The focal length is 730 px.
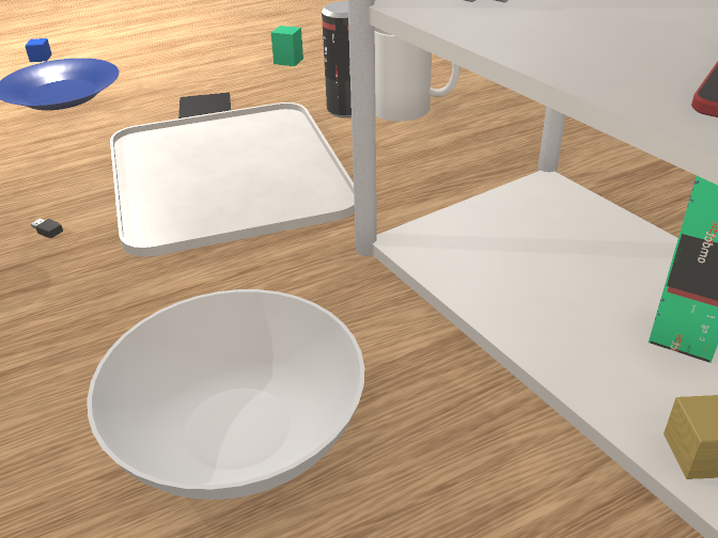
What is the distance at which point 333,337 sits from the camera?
1.763ft

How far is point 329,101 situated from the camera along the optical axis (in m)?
0.93

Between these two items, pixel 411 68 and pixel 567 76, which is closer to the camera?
pixel 567 76

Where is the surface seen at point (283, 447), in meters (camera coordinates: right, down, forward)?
(-0.052, 0.124, 0.506)

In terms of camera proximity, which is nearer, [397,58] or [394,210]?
[394,210]

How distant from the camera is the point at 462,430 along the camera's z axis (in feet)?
1.71

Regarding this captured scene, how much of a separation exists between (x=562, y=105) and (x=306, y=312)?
24.0 cm

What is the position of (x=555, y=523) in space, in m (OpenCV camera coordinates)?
(0.122, 0.159, 0.460)

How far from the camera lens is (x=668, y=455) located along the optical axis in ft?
1.59

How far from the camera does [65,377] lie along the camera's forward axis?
0.57 meters

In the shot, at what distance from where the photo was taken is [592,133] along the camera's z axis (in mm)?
884

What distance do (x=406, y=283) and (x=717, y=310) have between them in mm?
250

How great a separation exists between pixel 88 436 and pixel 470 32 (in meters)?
0.39

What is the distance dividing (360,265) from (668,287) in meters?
0.27

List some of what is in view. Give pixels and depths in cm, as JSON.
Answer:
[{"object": "box", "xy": [706, 269], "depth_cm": 51.3}, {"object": "block", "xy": [286, 45], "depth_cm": 106.9}, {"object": "tray", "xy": [224, 178], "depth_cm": 81.4}]

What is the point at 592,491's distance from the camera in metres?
0.48

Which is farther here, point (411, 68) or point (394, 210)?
point (411, 68)

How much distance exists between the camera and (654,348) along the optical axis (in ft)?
1.86
